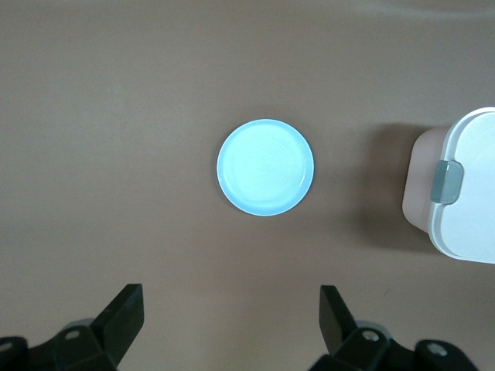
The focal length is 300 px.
The blue plate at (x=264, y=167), relative to the gripper: left side or right side?
right
Along the approach vector, what's the offset from the TCP to the blue plate in cm? Just the number.
43.3
